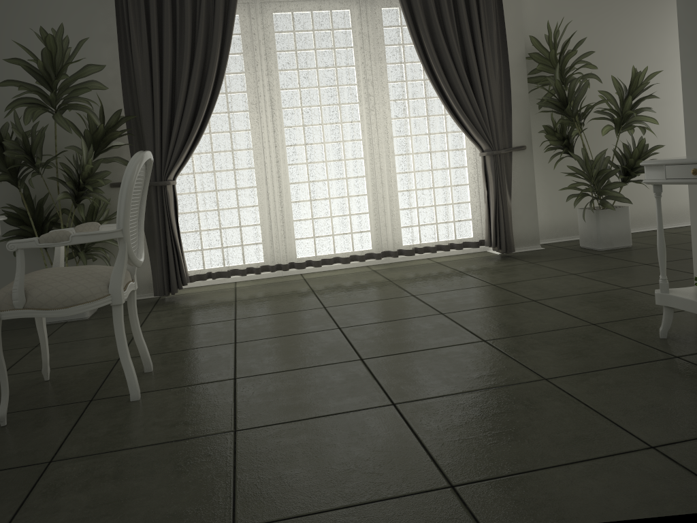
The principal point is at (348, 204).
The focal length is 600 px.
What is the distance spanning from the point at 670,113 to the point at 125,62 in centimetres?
526

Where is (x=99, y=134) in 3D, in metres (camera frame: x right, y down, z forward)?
(-1.83, -0.51, 4.40)

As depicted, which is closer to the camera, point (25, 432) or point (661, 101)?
point (25, 432)

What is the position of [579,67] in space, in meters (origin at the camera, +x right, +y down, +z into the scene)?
(2.10, -1.24, 5.47)

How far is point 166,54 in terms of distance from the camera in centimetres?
469

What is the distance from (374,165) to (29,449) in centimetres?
356

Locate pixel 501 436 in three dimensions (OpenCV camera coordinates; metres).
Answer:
(0.49, 0.73, 1.90)

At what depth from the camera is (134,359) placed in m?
3.18

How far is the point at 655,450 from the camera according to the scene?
1726mm

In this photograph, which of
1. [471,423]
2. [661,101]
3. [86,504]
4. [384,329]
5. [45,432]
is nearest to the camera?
[86,504]

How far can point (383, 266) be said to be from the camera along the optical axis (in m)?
5.45

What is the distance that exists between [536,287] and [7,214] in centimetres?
381

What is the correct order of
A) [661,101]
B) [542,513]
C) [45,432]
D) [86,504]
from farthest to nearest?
[661,101]
[45,432]
[86,504]
[542,513]

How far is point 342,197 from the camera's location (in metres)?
5.14

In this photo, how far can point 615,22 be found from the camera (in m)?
6.01

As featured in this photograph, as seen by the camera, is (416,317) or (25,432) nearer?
(25,432)

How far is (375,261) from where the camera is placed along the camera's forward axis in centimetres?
558

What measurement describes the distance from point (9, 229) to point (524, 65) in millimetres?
4619

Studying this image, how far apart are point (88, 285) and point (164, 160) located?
2.34m

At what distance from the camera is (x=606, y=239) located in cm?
521

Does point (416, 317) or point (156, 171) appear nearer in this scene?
point (416, 317)

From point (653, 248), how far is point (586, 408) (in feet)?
11.5

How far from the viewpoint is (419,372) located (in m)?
2.56
